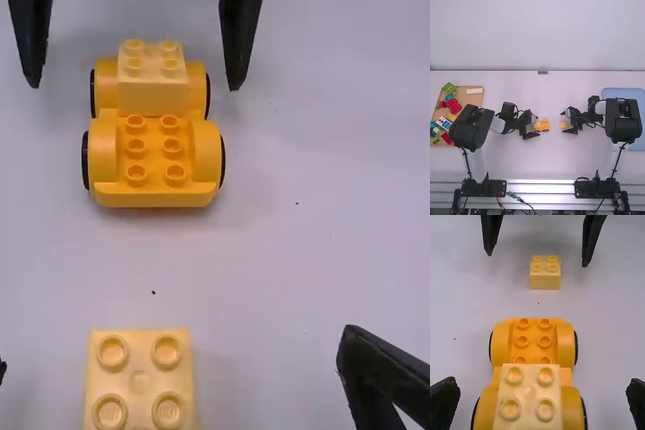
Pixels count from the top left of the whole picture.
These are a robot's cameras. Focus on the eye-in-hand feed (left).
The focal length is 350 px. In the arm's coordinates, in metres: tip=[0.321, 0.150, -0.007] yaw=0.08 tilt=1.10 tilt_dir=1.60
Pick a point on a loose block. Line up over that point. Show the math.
Loose block: pixel (139, 381)
Where the gripper would land: (165, 360)
Error right in the image ≈ -0.008 m
Error up in the image ≈ -0.006 m
Image right, in the arm's axes = (cos(yaw), sin(yaw)) = (cos(0.08), sin(0.08)) = (0.997, 0.080)
Image up, in the arm's axes = (-sin(yaw), cos(yaw)) = (-0.080, 0.997)
Move = error right × image right + error up × image up = -0.008 × (0.997, 0.080) + (-0.006) × (-0.080, 0.997) = (-0.007, -0.007) m
Goal = tip + move = (0.321, 0.150) + (-0.007, -0.007) = (0.314, 0.143) m
Length of the move = √((-0.007)² + (-0.007)²) = 0.010 m
Lined up before the move (within 0.02 m)? 0.010 < 0.02, so yes
